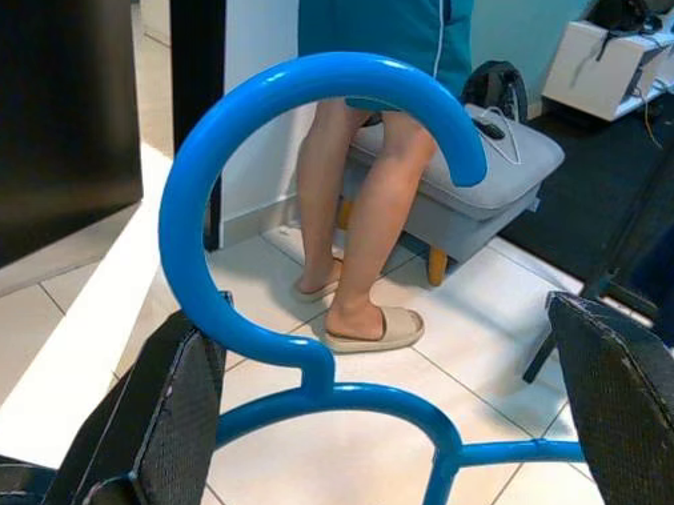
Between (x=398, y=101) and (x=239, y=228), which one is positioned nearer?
(x=398, y=101)

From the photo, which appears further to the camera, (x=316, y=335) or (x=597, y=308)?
(x=316, y=335)

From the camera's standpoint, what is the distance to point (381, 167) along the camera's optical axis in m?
1.000

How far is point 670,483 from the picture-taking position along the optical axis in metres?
0.068

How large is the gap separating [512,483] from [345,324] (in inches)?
16.58

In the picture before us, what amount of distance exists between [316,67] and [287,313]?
1.140 metres

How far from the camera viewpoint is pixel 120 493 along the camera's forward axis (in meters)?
0.066

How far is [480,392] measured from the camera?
111.3 cm

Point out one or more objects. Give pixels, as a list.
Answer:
- ottoman [492, 185]

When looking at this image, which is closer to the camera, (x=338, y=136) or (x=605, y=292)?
(x=338, y=136)

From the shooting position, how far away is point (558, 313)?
10.5 cm

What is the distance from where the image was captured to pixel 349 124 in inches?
41.46

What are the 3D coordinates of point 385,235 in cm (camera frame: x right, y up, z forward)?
(9.2, 3.4, 102.0)

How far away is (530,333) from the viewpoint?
127.2cm

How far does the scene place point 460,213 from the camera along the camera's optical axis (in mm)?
1179

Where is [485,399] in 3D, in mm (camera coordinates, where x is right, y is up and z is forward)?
(301, -296, 1099)

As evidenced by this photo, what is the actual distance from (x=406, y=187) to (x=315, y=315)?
0.383 metres
